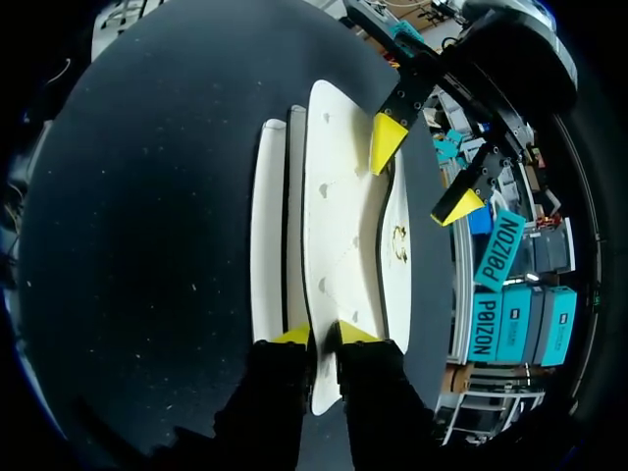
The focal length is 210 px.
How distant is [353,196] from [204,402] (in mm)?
174

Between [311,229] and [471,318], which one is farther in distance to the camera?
[471,318]

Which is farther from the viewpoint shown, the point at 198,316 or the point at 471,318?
the point at 471,318

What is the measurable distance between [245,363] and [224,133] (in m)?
0.17

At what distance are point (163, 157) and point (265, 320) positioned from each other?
13.2 cm

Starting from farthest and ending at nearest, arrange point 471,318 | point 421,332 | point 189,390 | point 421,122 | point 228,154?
point 471,318 > point 421,122 > point 421,332 > point 228,154 > point 189,390

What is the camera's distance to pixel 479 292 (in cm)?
73.9

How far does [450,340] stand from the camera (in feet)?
2.69

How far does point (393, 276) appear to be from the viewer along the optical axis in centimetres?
14.9

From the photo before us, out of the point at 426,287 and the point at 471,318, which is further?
the point at 471,318

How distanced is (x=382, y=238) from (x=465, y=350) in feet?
3.21

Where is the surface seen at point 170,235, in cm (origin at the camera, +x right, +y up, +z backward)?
(-9.3, 0.5, -10.0)

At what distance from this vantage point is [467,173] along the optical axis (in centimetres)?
12.8

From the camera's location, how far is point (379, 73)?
34.9cm

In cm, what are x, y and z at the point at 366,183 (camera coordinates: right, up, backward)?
(2.9, 4.1, -13.7)

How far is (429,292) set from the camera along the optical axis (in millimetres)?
331

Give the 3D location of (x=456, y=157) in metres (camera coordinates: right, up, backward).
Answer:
(1.392, 0.909, -1.738)

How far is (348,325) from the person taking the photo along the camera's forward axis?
0.338ft

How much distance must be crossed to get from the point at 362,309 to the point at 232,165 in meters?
0.13

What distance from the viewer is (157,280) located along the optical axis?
91 mm

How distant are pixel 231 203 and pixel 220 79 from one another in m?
0.12

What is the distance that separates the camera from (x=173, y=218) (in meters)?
0.10

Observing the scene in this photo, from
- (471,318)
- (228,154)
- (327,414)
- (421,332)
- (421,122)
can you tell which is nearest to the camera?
(228,154)
